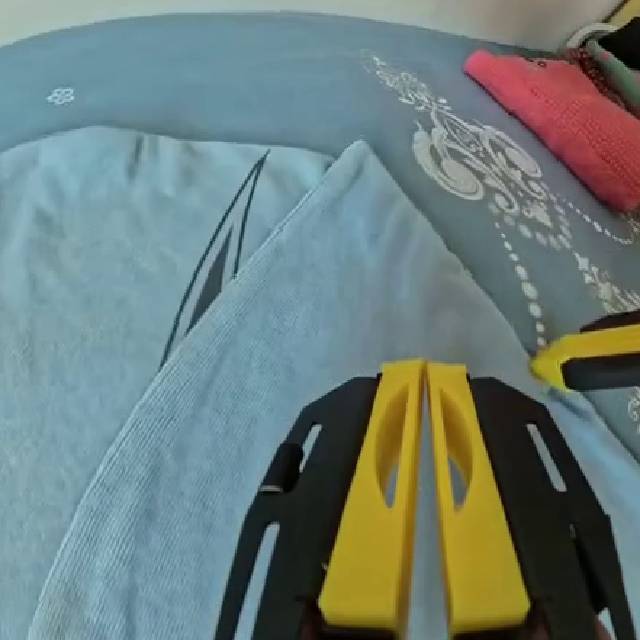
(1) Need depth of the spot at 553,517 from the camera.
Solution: Approximately 2.5 in
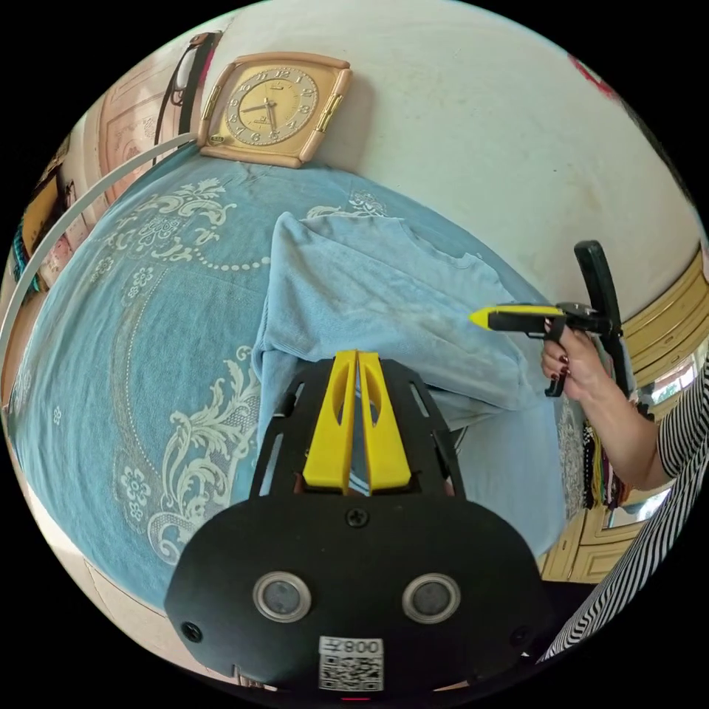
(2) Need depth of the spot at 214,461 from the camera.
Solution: Approximately 7.9 in
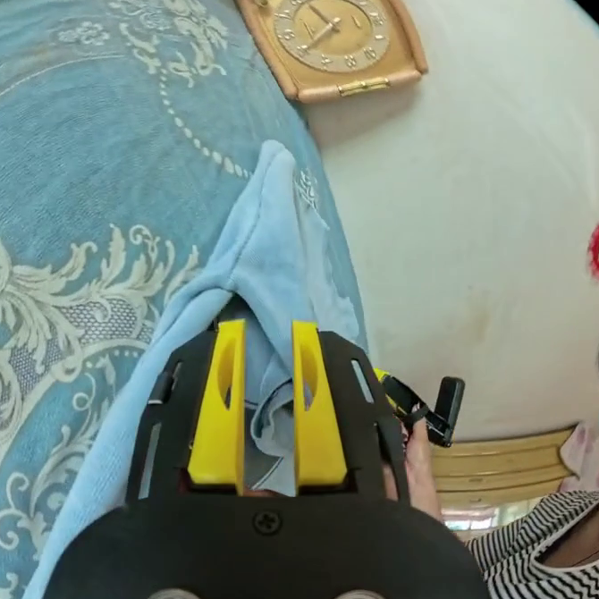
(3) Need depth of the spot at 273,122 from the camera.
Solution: Approximately 19.1 in
